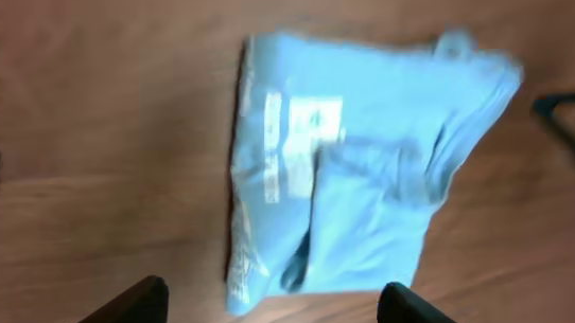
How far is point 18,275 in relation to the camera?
299 millimetres

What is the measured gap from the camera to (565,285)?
0.41 meters

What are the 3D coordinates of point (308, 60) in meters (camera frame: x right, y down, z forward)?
(0.017, -0.082, 0.284)

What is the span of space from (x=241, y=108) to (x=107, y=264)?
0.19 m

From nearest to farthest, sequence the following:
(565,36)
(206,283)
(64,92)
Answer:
(64,92) < (206,283) < (565,36)

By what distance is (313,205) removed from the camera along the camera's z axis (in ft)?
0.99

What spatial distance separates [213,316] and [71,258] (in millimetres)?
144

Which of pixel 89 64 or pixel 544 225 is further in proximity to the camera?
pixel 544 225

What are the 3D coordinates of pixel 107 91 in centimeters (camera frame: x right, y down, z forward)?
(-15.6, -6.1, 29.5)

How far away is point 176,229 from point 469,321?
0.34 m

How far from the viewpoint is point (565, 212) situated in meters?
0.40

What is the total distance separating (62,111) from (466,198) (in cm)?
40.2

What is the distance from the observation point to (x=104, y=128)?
298mm

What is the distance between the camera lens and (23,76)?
0.28 m

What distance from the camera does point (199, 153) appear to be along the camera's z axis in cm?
31.5

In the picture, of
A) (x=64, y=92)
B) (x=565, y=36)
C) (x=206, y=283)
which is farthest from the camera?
(x=565, y=36)

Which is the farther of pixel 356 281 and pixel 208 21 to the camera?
pixel 356 281

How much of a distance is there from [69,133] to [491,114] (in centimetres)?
38.2

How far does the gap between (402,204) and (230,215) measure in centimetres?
16.3

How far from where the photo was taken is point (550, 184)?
388 mm

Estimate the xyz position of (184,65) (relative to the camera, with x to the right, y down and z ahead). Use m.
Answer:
(-0.092, -0.085, 0.304)

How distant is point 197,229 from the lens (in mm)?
323

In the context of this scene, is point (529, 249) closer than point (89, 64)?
No
